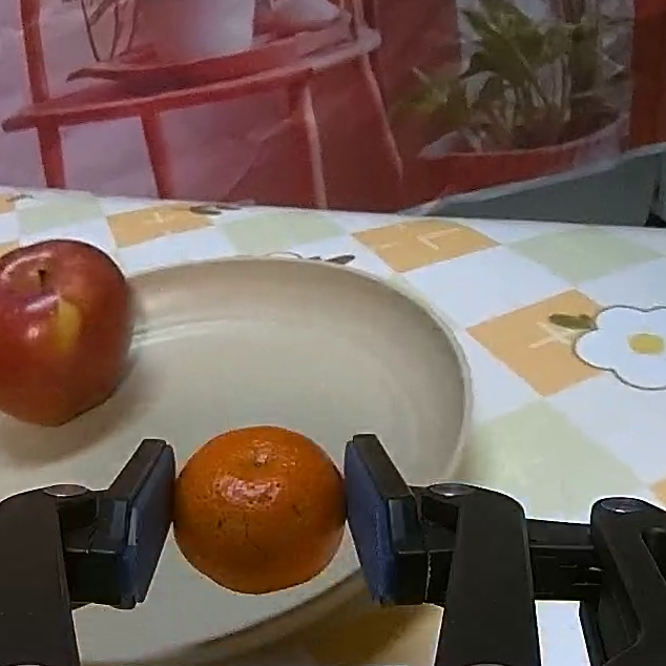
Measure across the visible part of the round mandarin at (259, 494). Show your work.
True size ≈ 3.0 cm
Endpoints: (259, 425), (259, 595)
Size in pixels = 595 − 425 = 170 px
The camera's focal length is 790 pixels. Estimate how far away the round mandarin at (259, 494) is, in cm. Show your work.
Depth = focal length × true size / size in pixels = 790 × 3.0 / 170 = 13.9 cm
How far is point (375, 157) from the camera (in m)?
1.012
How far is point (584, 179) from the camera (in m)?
1.119
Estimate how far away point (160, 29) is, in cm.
87.5
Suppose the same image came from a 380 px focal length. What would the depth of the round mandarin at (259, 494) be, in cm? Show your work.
Depth = focal length × true size / size in pixels = 380 × 3.0 / 170 = 6.7 cm
